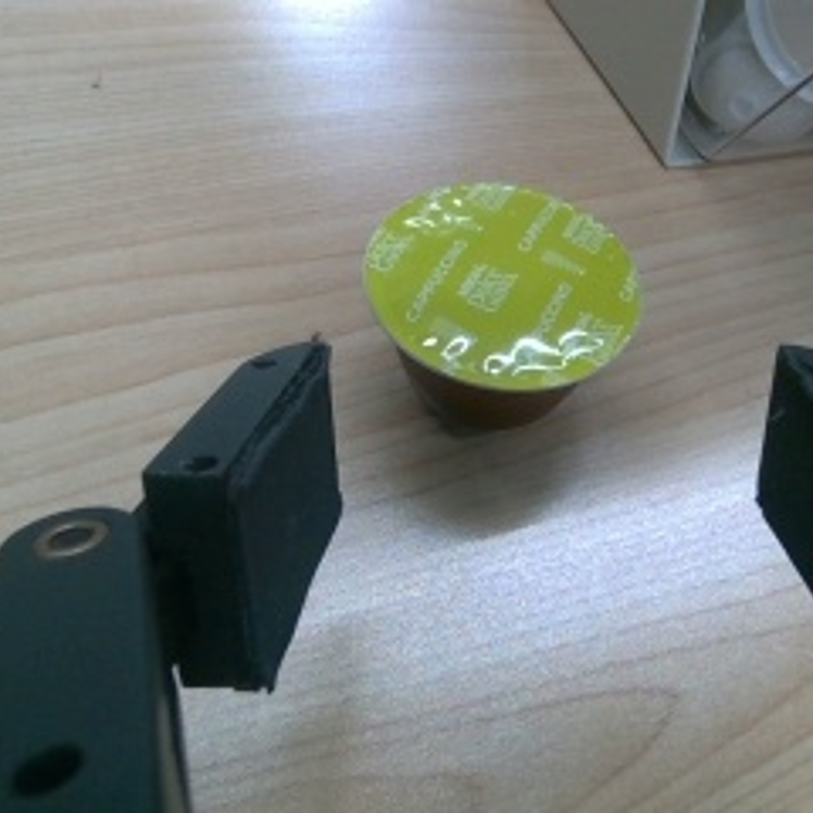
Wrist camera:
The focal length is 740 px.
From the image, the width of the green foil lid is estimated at fifty-two millimetres.
